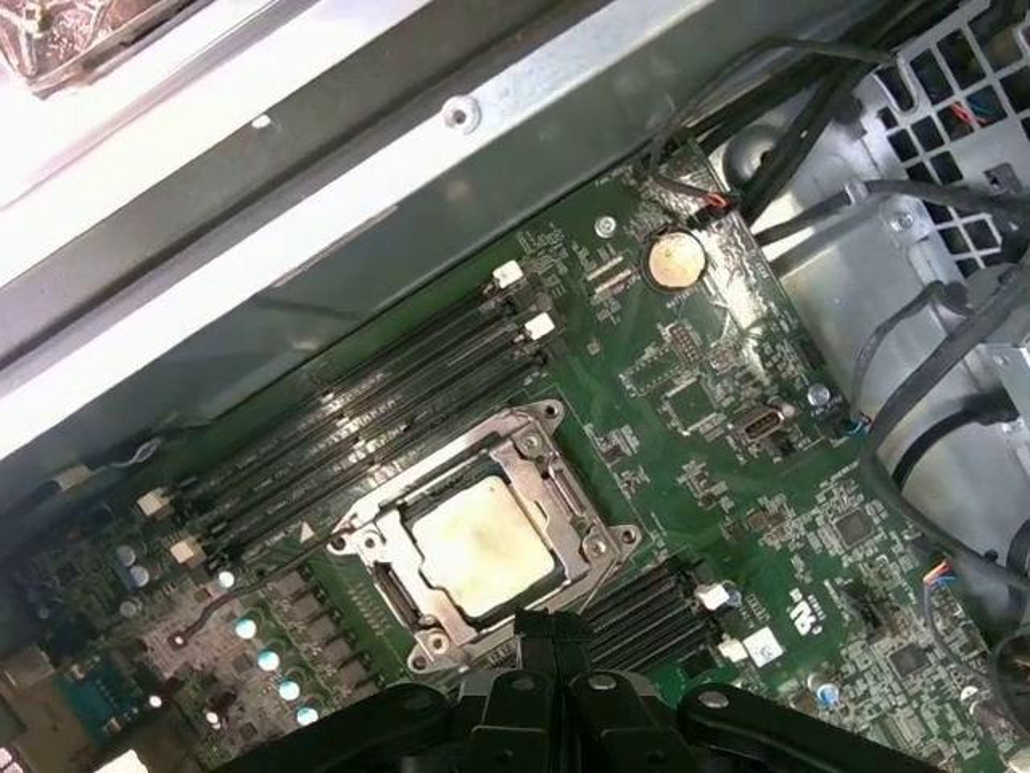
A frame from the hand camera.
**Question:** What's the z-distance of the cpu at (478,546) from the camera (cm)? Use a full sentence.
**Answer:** The cpu at (478,546) has a depth from the camera of 23.6 centimeters.

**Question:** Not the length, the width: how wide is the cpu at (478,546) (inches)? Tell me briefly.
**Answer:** The cpu at (478,546) is approximately 1.7 inches in width.

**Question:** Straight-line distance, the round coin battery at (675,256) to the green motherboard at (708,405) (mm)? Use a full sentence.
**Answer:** The vector from the round coin battery at (675,256) to the green motherboard at (708,405) has a length of 57 millimeters.

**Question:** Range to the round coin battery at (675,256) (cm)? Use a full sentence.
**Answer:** Seen from the camera, the round coin battery at (675,256) lies at a depth of 22.9 centimeters.

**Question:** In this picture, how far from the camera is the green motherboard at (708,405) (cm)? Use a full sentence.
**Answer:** Measured from the camera, the green motherboard at (708,405) is 24.0 centimeters away.

